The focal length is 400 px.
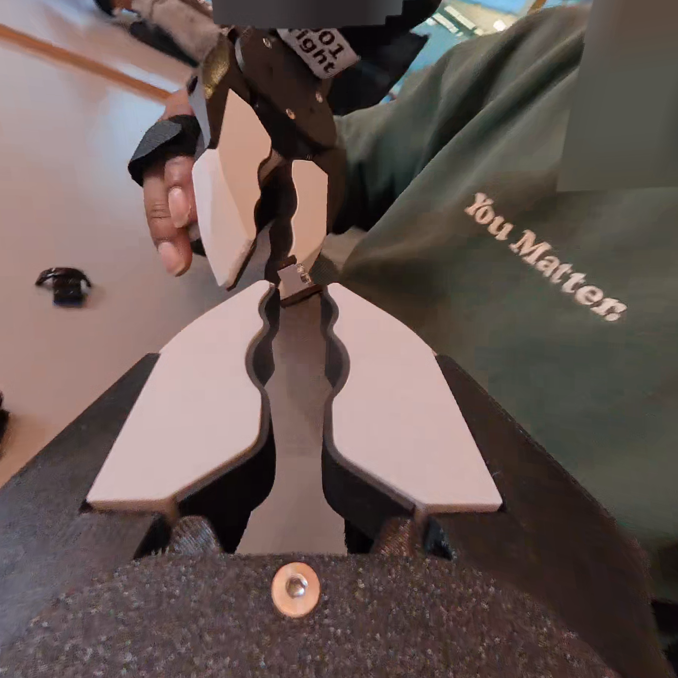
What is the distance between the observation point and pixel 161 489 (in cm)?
6.3

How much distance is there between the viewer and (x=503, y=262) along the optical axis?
0.927ft

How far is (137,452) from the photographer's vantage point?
0.07 metres

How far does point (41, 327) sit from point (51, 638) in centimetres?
22.7

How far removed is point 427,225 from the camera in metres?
0.33

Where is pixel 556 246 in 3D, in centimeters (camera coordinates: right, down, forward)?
(13.6, -6.1, 26.4)

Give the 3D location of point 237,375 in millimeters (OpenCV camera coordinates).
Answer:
(-23, 8, 86)

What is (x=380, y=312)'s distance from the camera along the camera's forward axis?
0.365 ft

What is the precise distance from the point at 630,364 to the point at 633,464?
50 mm

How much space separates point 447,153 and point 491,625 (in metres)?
0.36

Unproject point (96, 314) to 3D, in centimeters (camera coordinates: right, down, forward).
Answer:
(-15.8, -1.7, 24.0)

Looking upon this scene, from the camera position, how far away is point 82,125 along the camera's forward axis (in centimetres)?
39.9

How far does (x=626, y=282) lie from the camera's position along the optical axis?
237mm

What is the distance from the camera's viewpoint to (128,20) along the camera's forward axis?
2.540ft

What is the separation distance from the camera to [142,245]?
1.018 feet

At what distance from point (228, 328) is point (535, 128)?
29.6cm

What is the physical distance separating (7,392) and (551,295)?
1.013 ft

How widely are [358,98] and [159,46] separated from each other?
59.4 centimetres
